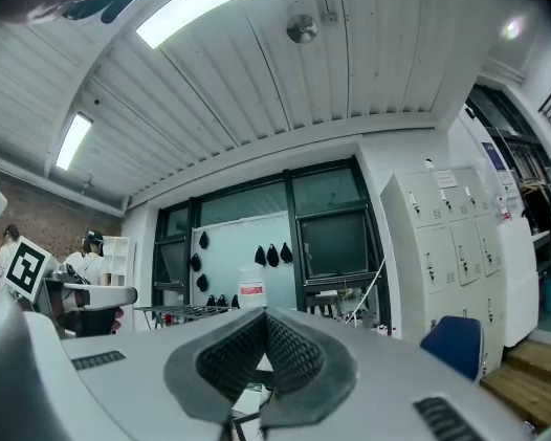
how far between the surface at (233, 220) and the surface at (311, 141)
157.3cm
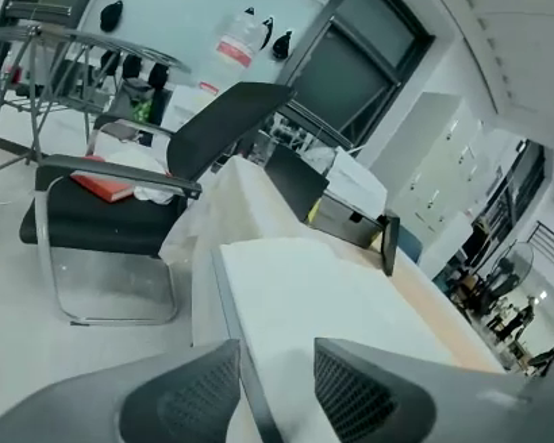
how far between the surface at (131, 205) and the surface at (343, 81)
195.4cm
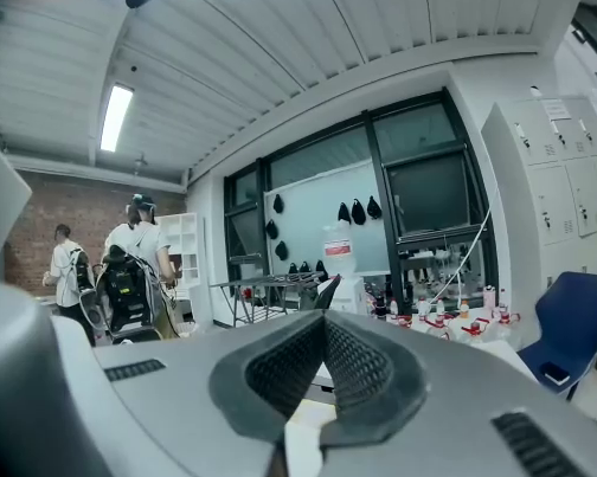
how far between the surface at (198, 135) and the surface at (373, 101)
249.3cm
